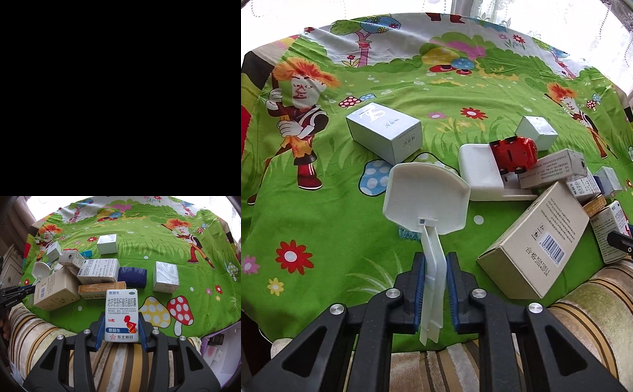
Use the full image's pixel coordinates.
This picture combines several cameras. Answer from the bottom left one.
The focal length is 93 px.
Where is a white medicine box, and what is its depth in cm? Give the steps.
Position in the image: (121, 315)
Edges: (105, 315), (138, 315)
Span in pixels = 138 - 105 = 33 px
Physical span ≈ 4.0 cm
Distance = focal length * physical span / span in pixels = 93 * 4.0 / 33 = 11.3 cm
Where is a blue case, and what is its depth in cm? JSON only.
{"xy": [132, 277], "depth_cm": 15.1}
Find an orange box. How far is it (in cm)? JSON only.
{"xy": [100, 288], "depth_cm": 14.1}
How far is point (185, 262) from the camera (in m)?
0.182
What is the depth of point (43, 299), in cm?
12.2
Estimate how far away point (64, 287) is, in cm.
12.6
